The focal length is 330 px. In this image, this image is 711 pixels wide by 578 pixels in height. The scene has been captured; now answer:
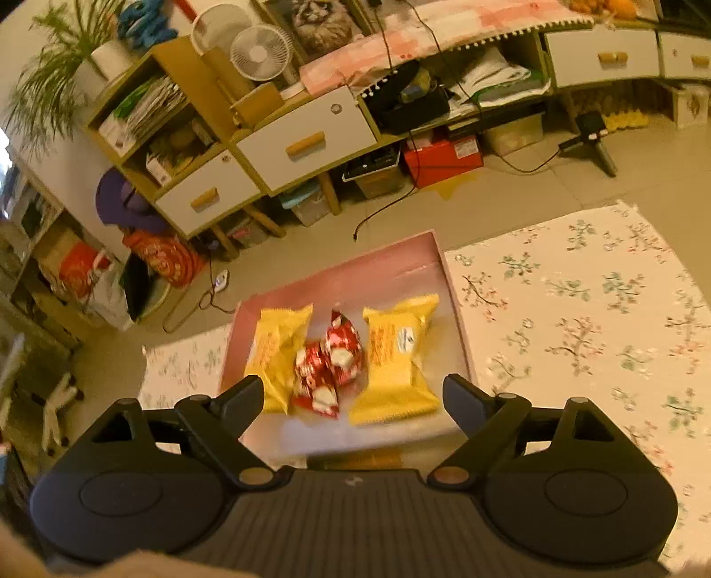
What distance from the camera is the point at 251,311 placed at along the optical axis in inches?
15.94

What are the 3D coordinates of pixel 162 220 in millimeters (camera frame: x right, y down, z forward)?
(-736, -317, 1107)

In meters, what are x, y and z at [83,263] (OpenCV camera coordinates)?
(-1.294, -0.185, 1.192)

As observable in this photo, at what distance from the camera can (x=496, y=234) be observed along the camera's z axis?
753mm

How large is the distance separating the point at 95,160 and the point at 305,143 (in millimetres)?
1095

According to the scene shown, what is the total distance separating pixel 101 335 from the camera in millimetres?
1629

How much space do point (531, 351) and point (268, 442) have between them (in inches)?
10.40

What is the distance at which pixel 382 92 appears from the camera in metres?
0.737

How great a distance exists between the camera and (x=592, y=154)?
2.378 ft

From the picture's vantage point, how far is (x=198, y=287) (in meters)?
1.271

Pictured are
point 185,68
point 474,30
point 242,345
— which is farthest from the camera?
point 185,68

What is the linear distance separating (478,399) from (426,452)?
0.164m

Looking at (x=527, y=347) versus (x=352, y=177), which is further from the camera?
(x=352, y=177)

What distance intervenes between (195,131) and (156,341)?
2.781 ft

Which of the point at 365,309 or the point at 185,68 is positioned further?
the point at 185,68

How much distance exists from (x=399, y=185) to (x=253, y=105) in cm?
52.0

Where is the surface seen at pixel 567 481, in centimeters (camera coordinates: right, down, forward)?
(4.2, 3.5, 4.7)

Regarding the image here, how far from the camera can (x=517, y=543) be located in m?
0.036

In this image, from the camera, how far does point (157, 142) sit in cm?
90.3

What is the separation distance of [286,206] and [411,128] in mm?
476

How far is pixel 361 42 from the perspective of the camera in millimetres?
729

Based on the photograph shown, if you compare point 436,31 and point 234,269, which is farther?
point 234,269

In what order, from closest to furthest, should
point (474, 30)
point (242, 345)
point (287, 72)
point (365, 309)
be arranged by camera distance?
point (365, 309) → point (242, 345) → point (474, 30) → point (287, 72)
